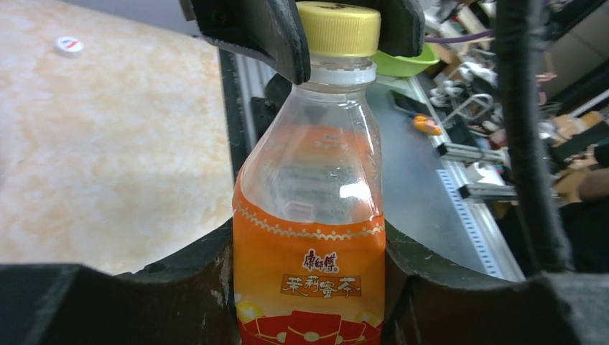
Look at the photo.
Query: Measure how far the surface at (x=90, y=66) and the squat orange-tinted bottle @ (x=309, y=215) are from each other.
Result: It comes to 52.3 cm.
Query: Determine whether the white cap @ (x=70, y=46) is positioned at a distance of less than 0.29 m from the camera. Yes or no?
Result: No.
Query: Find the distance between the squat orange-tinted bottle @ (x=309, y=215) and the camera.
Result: I'd estimate 9.2 cm.
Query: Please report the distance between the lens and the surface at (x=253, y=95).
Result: That's 59.9 cm.
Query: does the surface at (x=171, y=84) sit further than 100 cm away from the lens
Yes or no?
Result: No.
